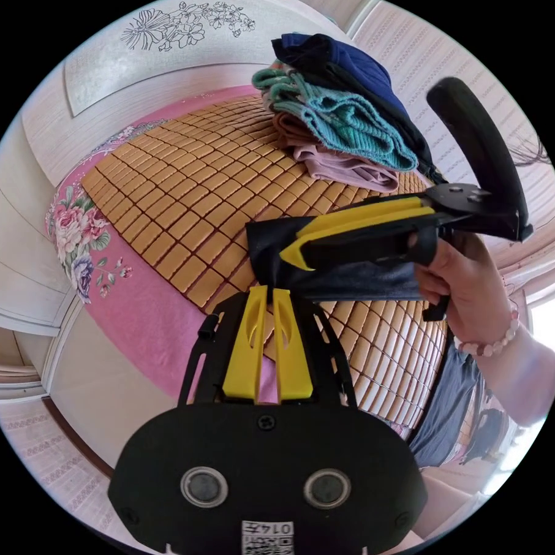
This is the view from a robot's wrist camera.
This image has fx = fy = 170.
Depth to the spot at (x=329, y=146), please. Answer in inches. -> About 11.8 in.
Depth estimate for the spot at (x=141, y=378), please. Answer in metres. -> About 0.172 m.
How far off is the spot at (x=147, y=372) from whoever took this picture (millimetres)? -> Roughly 177 mm from the viewpoint.
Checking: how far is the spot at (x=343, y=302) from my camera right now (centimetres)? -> I'd say 28.2 cm.
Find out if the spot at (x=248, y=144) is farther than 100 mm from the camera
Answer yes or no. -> yes
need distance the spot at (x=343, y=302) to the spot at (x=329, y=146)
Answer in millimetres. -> Roughly 322 mm in a straight line.
